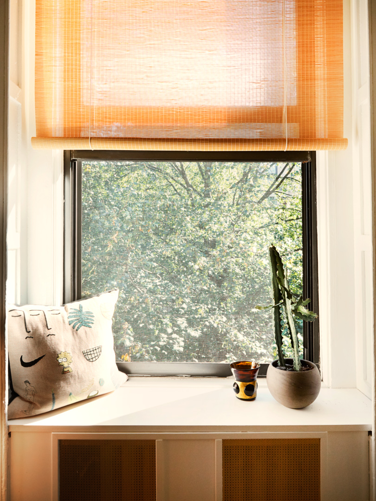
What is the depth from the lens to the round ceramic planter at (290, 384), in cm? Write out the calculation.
Opposite edges: (266, 383), (321, 383)
True size across the line of sight ≈ 20.0 cm
Size in the image = 321 − 266 = 55 px
Focal length ≈ 340 px
Depth = focal length × true size ÷ size in the image = 340 × 20.0 ÷ 55 = 123.6 cm
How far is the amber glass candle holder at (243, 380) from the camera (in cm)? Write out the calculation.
Opposite edges: (245, 360), (245, 400)
True size across the line of sight ≈ 15.7 cm
Size in the image = 400 − 360 = 40 px
Depth = focal length × true size ÷ size in the image = 340 × 15.7 ÷ 40 = 133.4 cm
